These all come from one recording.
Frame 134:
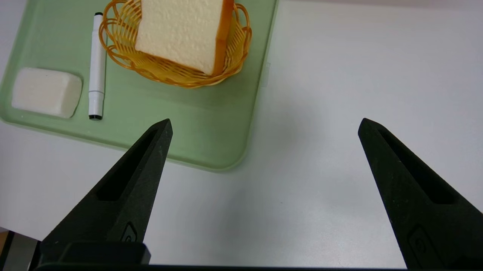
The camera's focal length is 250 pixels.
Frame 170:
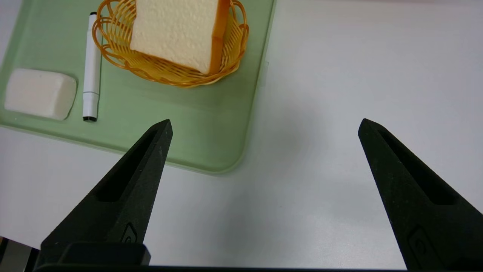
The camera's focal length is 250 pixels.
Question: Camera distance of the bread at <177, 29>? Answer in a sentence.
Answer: Along the camera's viewing axis, the bread at <177, 29> is 25.4 centimeters out.

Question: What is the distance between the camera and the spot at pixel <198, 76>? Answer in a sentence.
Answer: The z-distance from the camera to the spot at pixel <198, 76> is 27.5 centimeters.

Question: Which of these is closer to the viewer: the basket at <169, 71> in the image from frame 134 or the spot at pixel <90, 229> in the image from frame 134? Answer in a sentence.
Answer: Measured from the camera, the closer of the basket at <169, 71> in the image from frame 134 and the spot at pixel <90, 229> in the image from frame 134 is the spot at pixel <90, 229> in the image from frame 134.

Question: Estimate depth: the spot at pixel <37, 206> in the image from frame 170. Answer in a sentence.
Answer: The estimated depth of the spot at pixel <37, 206> in the image from frame 170 from the camera is 32.0 centimeters.

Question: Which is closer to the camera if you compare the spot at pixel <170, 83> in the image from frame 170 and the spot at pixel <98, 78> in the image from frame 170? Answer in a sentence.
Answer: Comparing the spot at pixel <170, 83> in the image from frame 170 with the spot at pixel <98, 78> in the image from frame 170, the nearer to the camera is the spot at pixel <170, 83> in the image from frame 170.

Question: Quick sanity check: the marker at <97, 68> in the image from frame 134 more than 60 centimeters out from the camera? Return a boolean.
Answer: false

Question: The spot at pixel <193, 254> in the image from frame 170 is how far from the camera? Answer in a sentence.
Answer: Judging by eye, the spot at pixel <193, 254> in the image from frame 170 is 26.9 centimeters from the camera.

